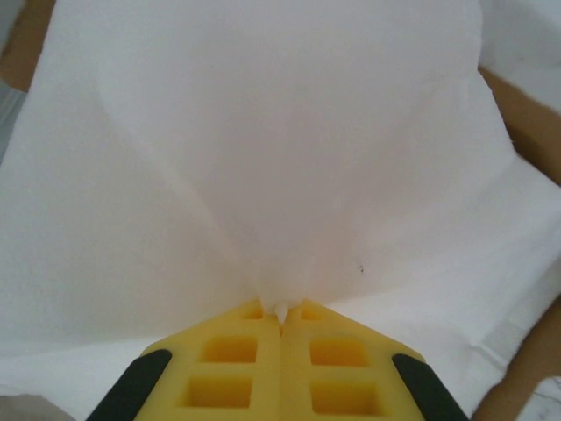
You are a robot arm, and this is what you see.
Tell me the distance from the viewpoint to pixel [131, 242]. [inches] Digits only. 4.6
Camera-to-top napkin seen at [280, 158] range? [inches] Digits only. 4.3
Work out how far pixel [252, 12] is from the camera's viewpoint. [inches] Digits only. 4.1
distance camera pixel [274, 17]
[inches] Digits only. 4.1
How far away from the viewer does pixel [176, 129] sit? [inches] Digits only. 4.4
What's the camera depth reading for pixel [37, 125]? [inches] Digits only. 4.3
